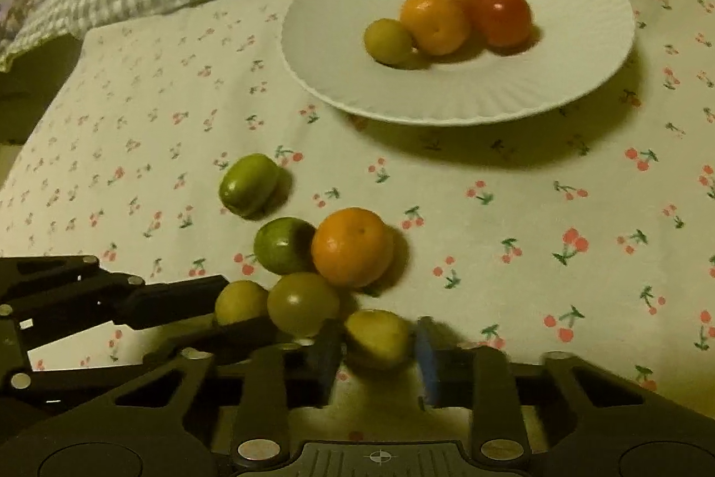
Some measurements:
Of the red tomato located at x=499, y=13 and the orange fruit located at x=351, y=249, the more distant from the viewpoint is the red tomato.
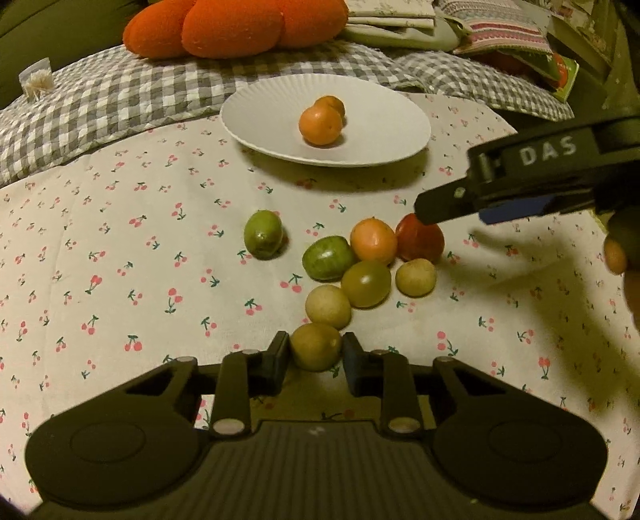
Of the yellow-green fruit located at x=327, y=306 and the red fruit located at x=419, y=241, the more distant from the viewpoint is the red fruit.
